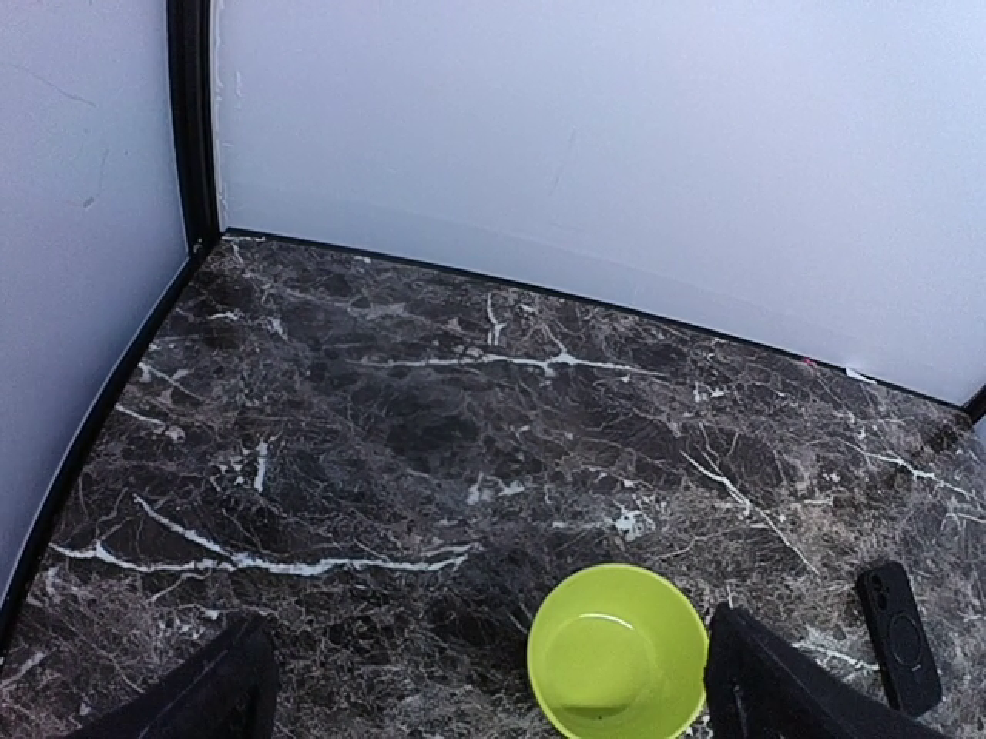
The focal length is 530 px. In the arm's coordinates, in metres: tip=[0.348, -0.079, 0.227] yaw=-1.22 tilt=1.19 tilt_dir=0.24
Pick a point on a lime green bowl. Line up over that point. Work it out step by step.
Lime green bowl: at (618, 642)
Spot straight below the gripper: (393, 729)
Gap right in the image ≈ 0.134 m
Gap up in the image ≈ 0.053 m
Image right, in the arm's axes = (cos(yaw), sin(yaw)) = (cos(-1.22), sin(-1.22)) = (0.344, -0.939)
Image up, in the arm's axes = (-sin(yaw), cos(yaw)) = (0.939, 0.344)
Move = gap right * image right + gap up * image up = 0.134 * (0.344, -0.939) + 0.053 * (0.939, 0.344) = (0.096, -0.108) m
Target = tip + move = (0.348, -0.079) + (0.096, -0.108) = (0.444, -0.187) m
Length of the move = sqrt(0.096^2 + (-0.108)^2) = 0.144 m
Lined up before moving (within 0.02 m)? 0.144 >= 0.02, so no
